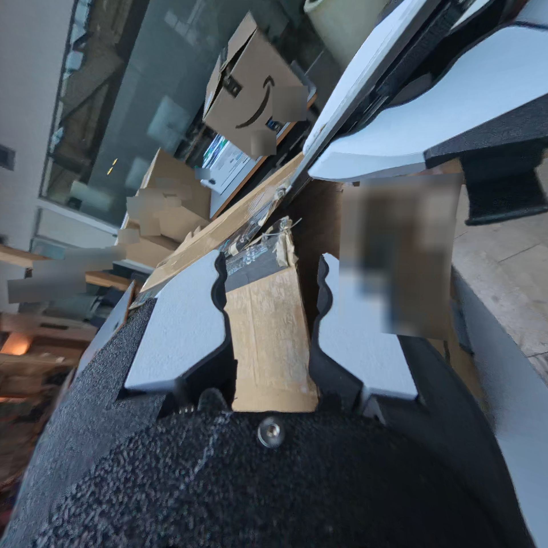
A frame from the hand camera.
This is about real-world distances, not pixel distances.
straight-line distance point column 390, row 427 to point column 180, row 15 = 4288 mm.
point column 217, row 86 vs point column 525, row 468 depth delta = 1028 mm.
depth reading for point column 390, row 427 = 53 mm.
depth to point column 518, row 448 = 310 mm.
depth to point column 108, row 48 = 2880 mm.
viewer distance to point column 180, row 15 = 2752 mm.
